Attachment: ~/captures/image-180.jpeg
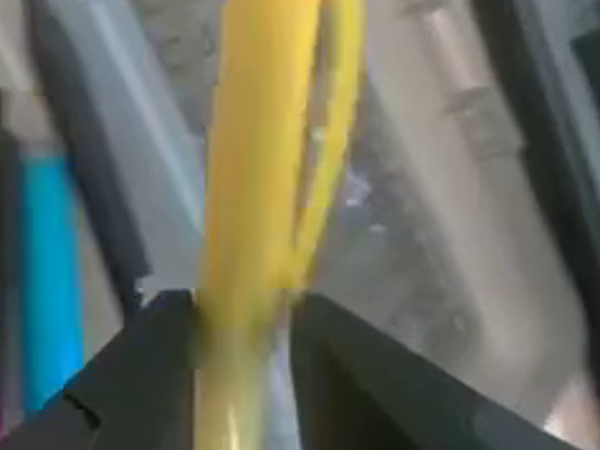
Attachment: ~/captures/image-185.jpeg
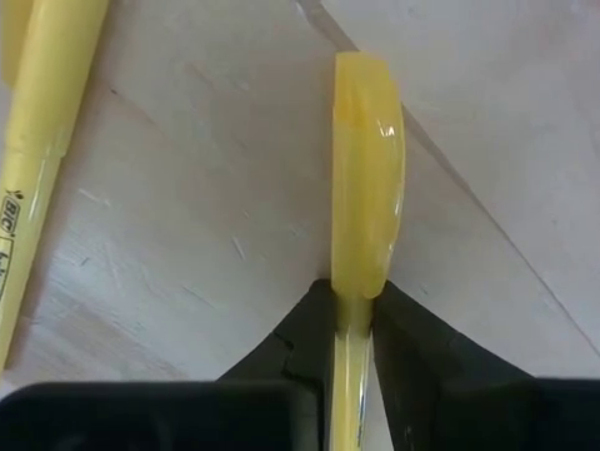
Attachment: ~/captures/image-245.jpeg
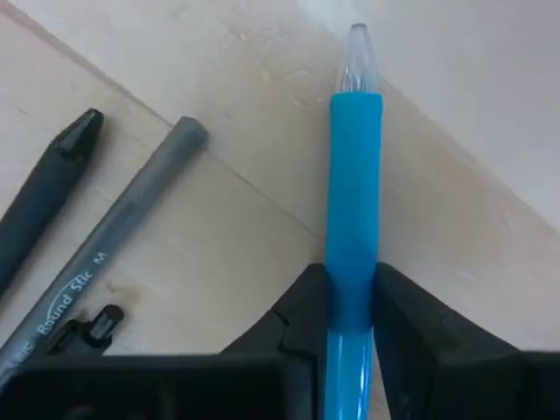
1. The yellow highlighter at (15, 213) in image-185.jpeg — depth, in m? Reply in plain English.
It's roughly 0.079 metres from the lens.
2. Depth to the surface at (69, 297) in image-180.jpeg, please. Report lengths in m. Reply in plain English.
0.161 metres, roughly.
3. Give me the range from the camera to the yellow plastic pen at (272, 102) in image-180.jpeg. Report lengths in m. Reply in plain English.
That's 0.093 metres.
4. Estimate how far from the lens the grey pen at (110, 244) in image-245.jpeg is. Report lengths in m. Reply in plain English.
Around 0.100 metres.
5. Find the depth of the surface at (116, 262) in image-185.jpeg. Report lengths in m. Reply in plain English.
0.093 metres or so.
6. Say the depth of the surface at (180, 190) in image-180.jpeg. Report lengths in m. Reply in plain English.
The camera is 0.167 metres from the surface at (180, 190) in image-180.jpeg.
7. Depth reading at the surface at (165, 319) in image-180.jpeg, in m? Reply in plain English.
Close to 0.095 metres.
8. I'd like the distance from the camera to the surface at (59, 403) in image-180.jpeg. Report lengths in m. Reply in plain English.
The depth is 0.072 metres.
